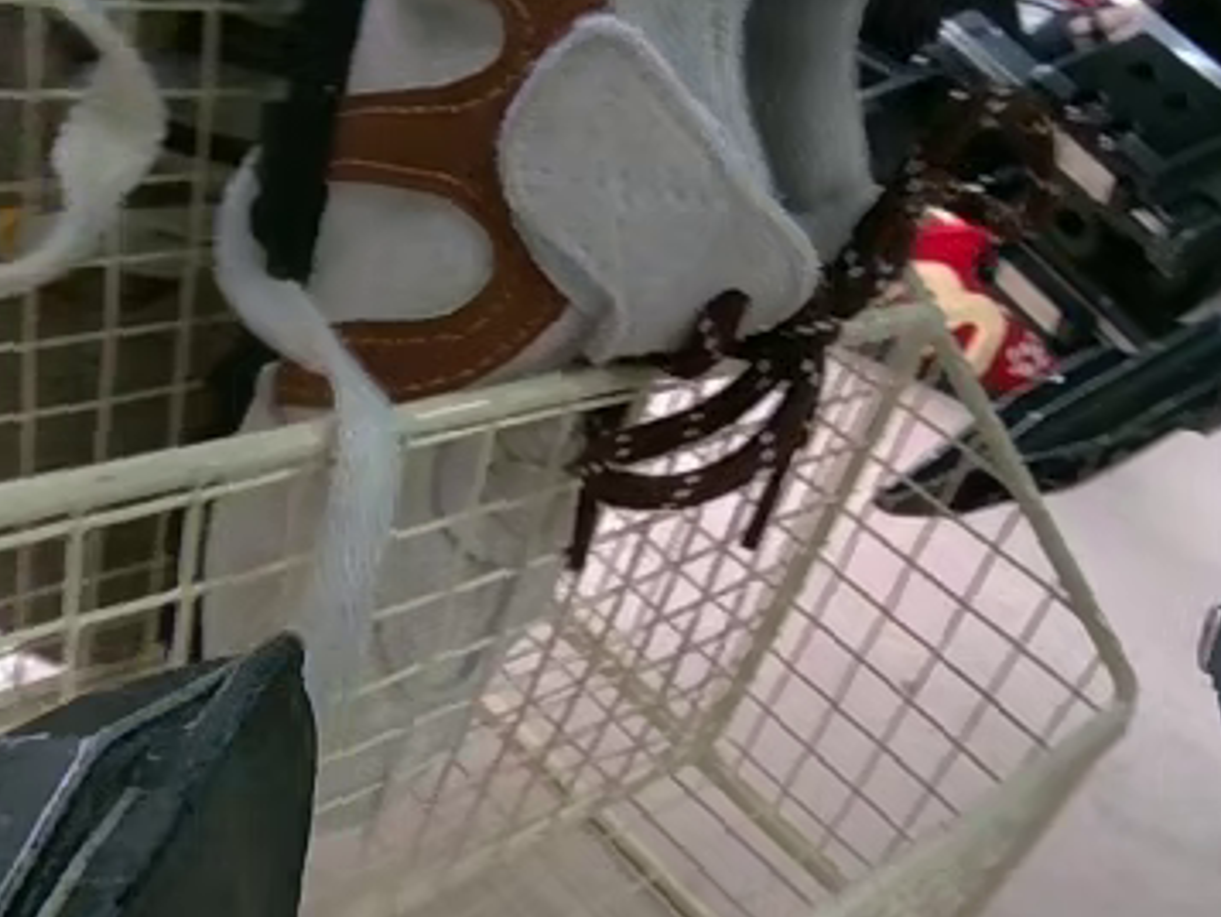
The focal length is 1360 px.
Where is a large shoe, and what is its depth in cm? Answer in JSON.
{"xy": [596, 135], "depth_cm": 15.5}
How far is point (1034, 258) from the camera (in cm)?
27.4
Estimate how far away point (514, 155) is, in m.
0.156
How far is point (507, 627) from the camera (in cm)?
23.7
